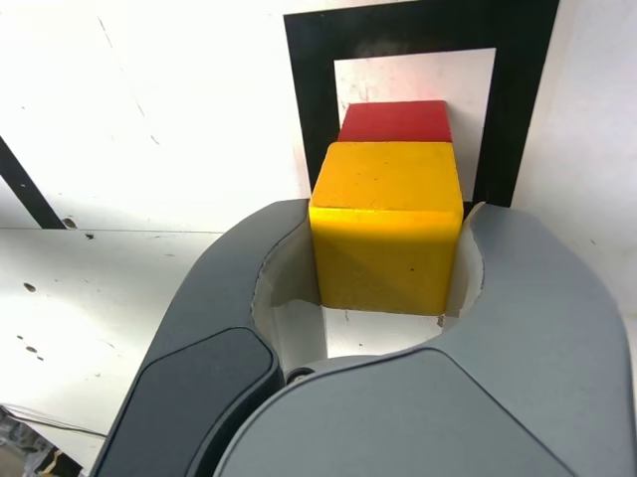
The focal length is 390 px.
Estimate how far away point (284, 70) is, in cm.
16.2
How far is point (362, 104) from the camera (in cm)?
16.3
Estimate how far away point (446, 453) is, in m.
0.050
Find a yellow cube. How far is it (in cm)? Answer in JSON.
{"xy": [385, 204], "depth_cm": 10.2}
